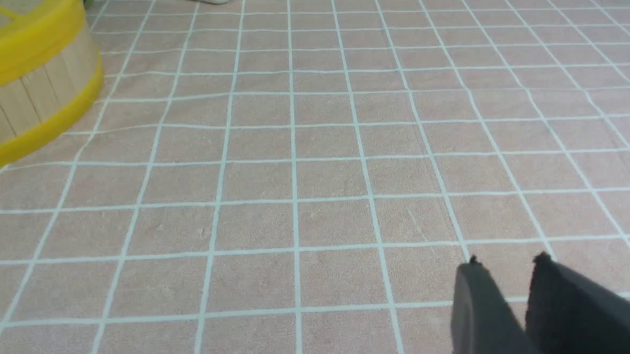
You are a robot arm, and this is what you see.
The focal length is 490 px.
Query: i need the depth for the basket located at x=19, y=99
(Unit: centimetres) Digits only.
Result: 31.9
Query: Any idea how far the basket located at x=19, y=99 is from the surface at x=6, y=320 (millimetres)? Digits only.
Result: 148
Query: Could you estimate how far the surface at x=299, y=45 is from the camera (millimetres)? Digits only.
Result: 461
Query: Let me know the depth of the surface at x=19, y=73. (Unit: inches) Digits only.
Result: 12.3
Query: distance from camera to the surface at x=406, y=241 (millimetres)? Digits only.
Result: 282
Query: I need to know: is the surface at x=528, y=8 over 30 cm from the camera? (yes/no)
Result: Yes.
